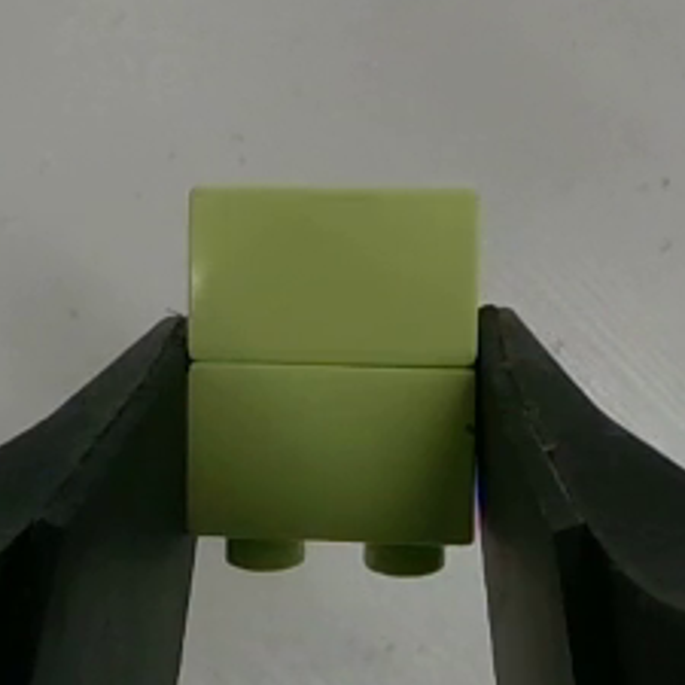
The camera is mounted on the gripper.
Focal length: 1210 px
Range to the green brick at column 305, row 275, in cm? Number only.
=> 13.0
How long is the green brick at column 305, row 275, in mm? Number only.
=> 31
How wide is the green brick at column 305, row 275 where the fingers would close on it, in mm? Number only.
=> 19
